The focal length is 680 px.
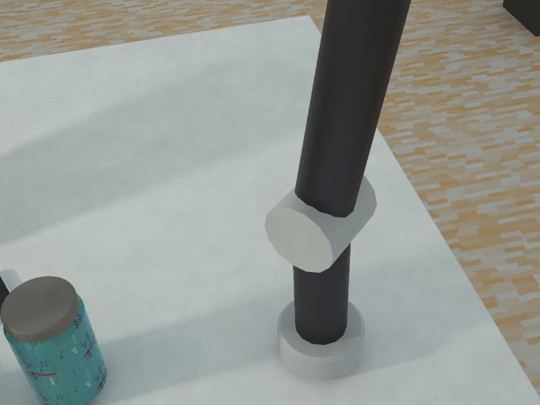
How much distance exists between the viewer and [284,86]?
1.060 meters

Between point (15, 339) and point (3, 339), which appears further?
point (3, 339)

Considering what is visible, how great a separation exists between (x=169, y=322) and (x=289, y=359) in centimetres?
14.5

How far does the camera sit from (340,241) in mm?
543

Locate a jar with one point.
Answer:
(54, 341)

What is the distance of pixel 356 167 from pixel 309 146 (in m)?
0.038

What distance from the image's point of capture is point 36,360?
0.590 meters

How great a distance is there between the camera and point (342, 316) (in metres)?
0.640

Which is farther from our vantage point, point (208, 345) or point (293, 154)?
point (293, 154)

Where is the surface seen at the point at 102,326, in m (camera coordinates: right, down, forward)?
(-0.179, 0.132, 0.727)

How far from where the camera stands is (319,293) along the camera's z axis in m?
0.604

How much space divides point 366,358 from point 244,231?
0.228 m

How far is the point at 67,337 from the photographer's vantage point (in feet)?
1.931

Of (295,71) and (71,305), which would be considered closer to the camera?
(71,305)

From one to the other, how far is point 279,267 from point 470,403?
252 mm

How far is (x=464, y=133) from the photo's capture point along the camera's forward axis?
2.410 m

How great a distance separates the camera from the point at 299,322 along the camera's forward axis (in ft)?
2.135

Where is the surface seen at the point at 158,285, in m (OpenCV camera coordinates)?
(-0.125, 0.093, 0.767)
